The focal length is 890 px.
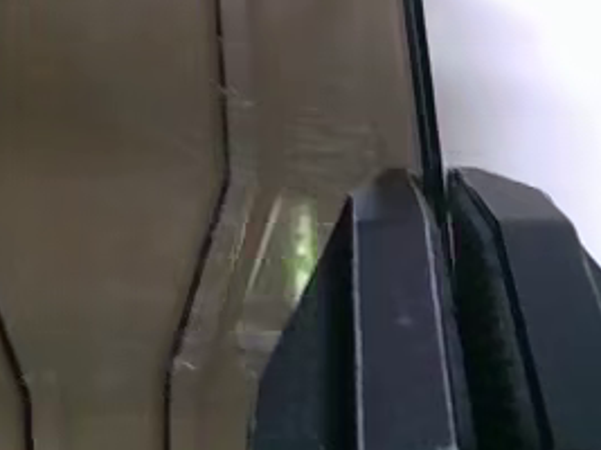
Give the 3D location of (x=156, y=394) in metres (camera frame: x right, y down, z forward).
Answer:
(-0.018, 0.021, 0.114)

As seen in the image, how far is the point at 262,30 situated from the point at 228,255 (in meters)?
0.032

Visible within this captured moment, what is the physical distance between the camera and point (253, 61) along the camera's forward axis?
12.4 centimetres

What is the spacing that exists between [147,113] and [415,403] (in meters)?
0.073

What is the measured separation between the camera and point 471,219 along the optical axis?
3.13 inches

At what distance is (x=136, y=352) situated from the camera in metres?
0.115

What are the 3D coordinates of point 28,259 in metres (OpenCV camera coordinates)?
(-0.036, 0.004, 0.119)

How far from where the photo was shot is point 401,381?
0.065 metres

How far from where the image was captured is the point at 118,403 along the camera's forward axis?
114 millimetres

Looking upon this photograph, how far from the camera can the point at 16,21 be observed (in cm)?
12.7

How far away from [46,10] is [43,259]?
3.7 cm

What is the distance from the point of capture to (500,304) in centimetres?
7.1

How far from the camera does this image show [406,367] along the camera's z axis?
6.6cm

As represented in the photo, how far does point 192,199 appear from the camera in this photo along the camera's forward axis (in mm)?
121

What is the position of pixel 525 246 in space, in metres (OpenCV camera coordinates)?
(0.019, 0.002, 0.074)
